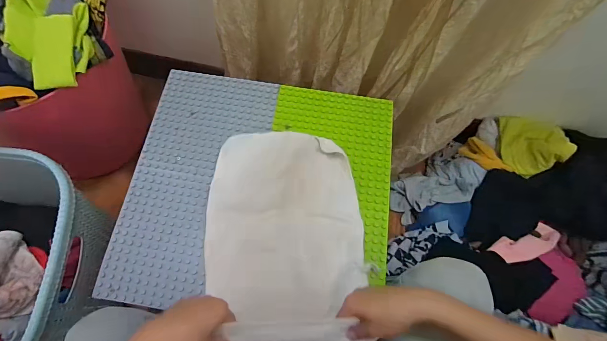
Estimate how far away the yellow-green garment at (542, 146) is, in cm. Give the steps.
Edge pixels: (498, 146), (577, 146)
Physical span ≈ 22.6 cm
Span in the image = 577 - 498 = 79 px
Focal length ≈ 290 px
Distance = focal length * physical span / span in the image = 290 * 22.6 / 79 = 83.0 cm
